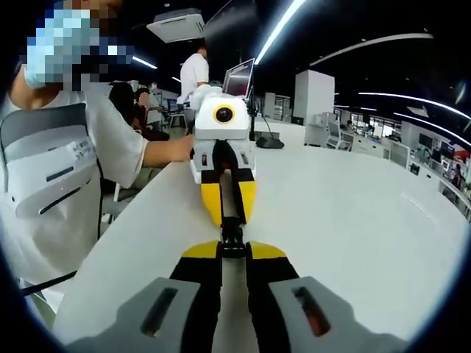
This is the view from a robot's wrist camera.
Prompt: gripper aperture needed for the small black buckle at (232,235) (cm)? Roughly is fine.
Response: 2 cm

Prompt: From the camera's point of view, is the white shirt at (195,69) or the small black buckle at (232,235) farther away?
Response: The white shirt

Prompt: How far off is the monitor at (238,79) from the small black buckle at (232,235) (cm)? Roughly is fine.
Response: 91 cm

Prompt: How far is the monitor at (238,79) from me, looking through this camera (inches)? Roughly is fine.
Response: 31 in

